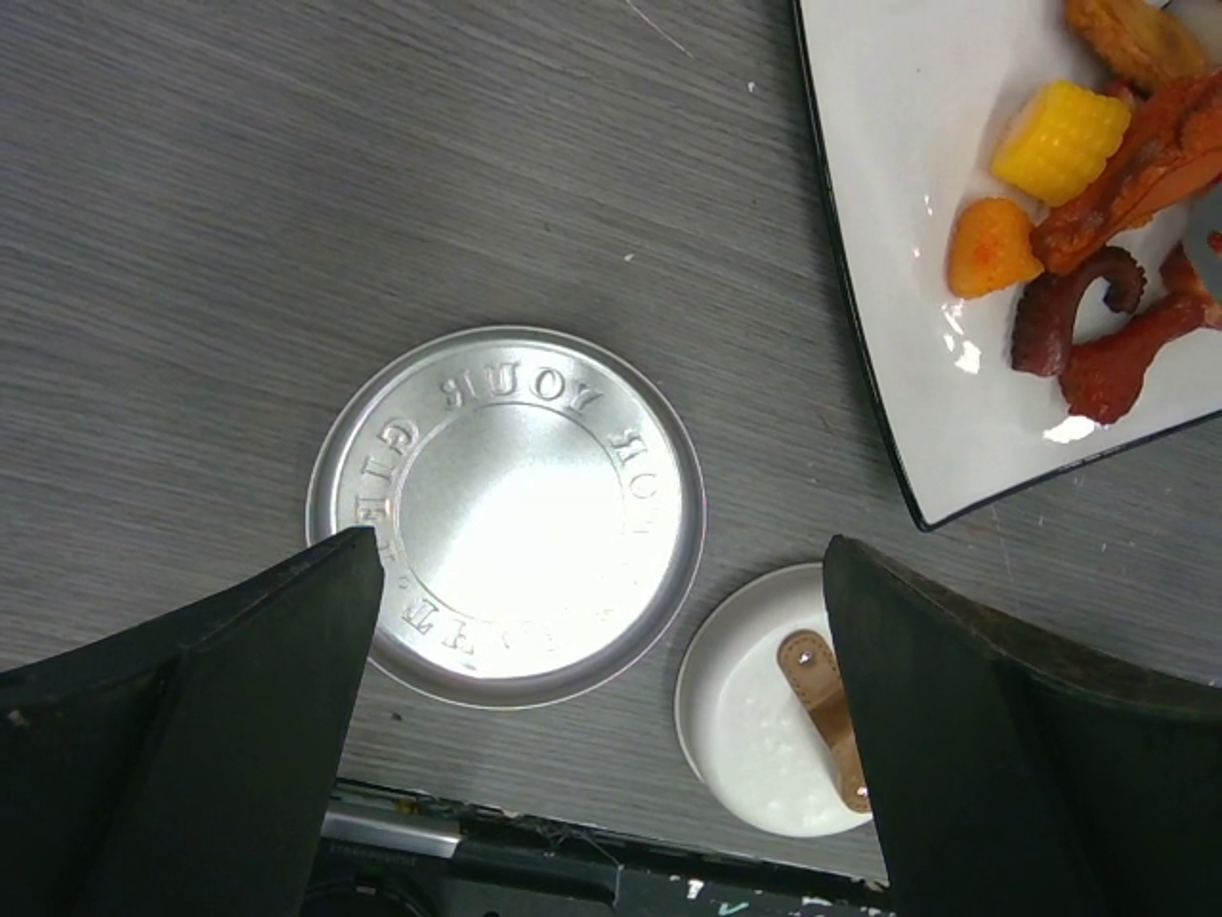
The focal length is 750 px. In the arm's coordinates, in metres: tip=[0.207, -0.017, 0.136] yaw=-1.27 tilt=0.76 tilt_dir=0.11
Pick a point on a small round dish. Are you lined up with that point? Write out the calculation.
Small round dish: pixel (520, 469)
Where the gripper would land if lowered vertically: (541, 460)
Gap right in the image ≈ -0.008 m
Gap up in the image ≈ -0.003 m
Image right, in the arm's axes = (cos(yaw), sin(yaw)) = (cos(-1.27), sin(-1.27)) = (0.296, -0.955)
Image up, in the arm's axes = (-sin(yaw), cos(yaw)) = (0.955, 0.296)
Move = gap right × image right + gap up × image up = -0.008 × (0.296, -0.955) + (-0.003) × (0.955, 0.296) = (-0.005, 0.007) m
New position = tip + move = (0.207, -0.017) + (-0.005, 0.007) = (0.202, -0.010) m
Distance to move = √((-0.005)² + 0.007²) = 0.009 m
Lined up (within 0.02 m)? 0.009 < 0.02, so yes
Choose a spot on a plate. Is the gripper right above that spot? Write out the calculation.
Plate: pixel (919, 85)
Where the gripper would land if lowered vertically: (541, 460)
Gap right in the image ≈ 0.129 m
Gap up in the image ≈ 0.133 m
Image right, in the arm's axes = (cos(yaw), sin(yaw)) = (cos(-1.27), sin(-1.27)) = (0.296, -0.955)
Image up, in the arm's axes = (-sin(yaw), cos(yaw)) = (0.955, 0.296)
Move = gap right × image right + gap up × image up = 0.129 × (0.296, -0.955) + 0.133 × (0.955, 0.296) = (0.165, -0.084) m
New position = tip + move = (0.207, -0.017) + (0.165, -0.084) = (0.372, -0.101) m
Distance to move = √(0.165² + (-0.084)²) = 0.185 m
Lined up (within 0.02 m)? 0.185 ≥ 0.02, so no
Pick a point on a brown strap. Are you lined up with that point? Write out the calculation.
Brown strap: pixel (804, 658)
Where the gripper would land if lowered vertically: (541, 460)
Gap right in the image ≈ 0.093 m
Gap up in the image ≈ -0.071 m
Image right, in the arm's axes = (cos(yaw), sin(yaw)) = (cos(-1.27), sin(-1.27)) = (0.296, -0.955)
Image up, in the arm's axes = (-sin(yaw), cos(yaw)) = (0.955, 0.296)
Move = gap right × image right + gap up × image up = 0.093 × (0.296, -0.955) + (-0.071) × (0.955, 0.296) = (-0.040, -0.110) m
New position = tip + move = (0.207, -0.017) + (-0.040, -0.110) = (0.167, -0.127) m
Distance to move = √((-0.040)² + (-0.110)²) = 0.117 m
Lined up (within 0.02 m)? 0.117 ≥ 0.02, so no
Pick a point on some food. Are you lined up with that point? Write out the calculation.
Food: pixel (1058, 144)
Where the gripper would land if lowered vertically: (541, 460)
Gap right in the image ≈ 0.165 m
Gap up in the image ≈ 0.109 m
Image right, in the arm's axes = (cos(yaw), sin(yaw)) = (cos(-1.27), sin(-1.27)) = (0.296, -0.955)
Image up, in the arm's axes = (-sin(yaw), cos(yaw)) = (0.955, 0.296)
Move = gap right × image right + gap up × image up = 0.165 × (0.296, -0.955) + 0.109 × (0.955, 0.296) = (0.153, -0.125) m
New position = tip + move = (0.207, -0.017) + (0.153, -0.125) = (0.360, -0.142) m
Distance to move = √(0.153² + (-0.125)²) = 0.198 m
Lined up (within 0.02 m)? 0.198 ≥ 0.02, so no
